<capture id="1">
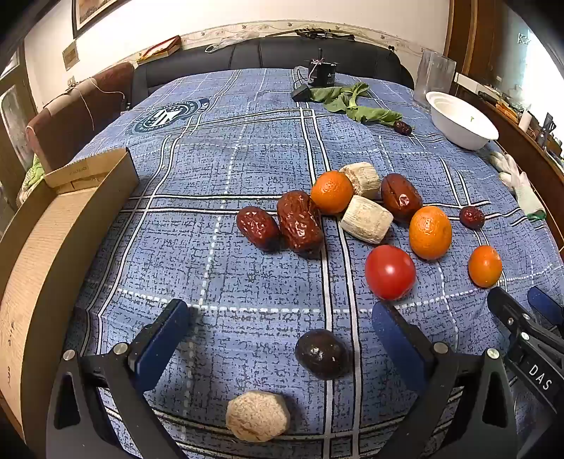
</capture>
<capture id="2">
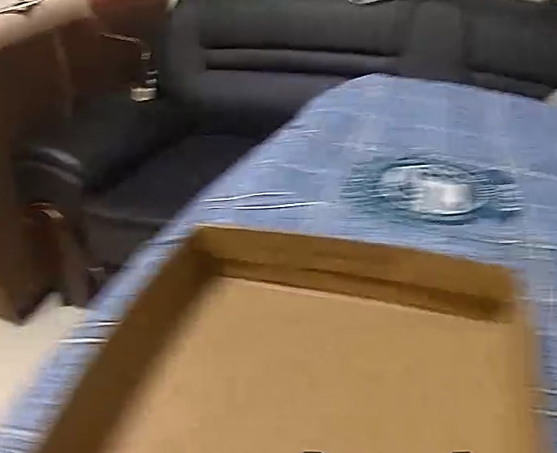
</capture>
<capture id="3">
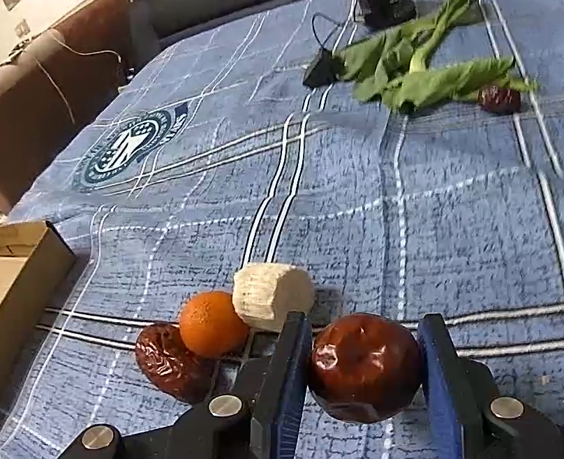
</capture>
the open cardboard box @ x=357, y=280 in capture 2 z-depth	29 centimetres.
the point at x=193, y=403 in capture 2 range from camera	23 centimetres.
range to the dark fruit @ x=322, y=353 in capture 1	8 centimetres.
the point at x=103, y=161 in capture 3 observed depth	45 centimetres.
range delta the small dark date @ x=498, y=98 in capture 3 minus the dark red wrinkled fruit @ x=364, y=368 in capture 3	12 centimetres.
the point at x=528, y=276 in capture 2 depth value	30 centimetres.
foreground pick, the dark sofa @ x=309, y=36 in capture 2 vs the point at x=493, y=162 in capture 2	The point at x=493, y=162 in capture 2.
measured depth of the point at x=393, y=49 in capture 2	128 centimetres.
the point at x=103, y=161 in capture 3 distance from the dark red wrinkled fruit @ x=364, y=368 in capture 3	43 centimetres.
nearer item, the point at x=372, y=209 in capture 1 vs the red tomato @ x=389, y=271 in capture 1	The red tomato @ x=389, y=271 in capture 1.
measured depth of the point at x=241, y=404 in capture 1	7 centimetres.
